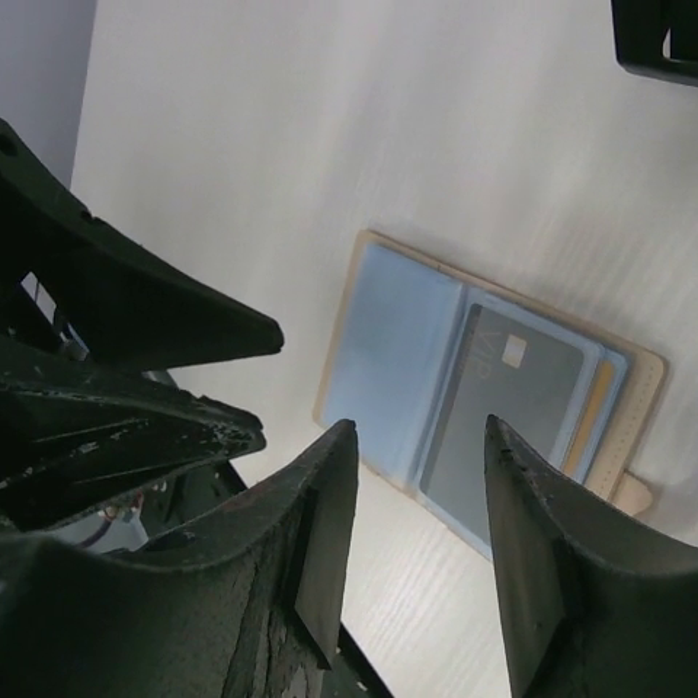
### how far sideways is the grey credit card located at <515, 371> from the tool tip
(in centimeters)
Right: 3.3 cm.

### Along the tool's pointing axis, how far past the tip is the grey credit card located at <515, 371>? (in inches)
2.0 in.

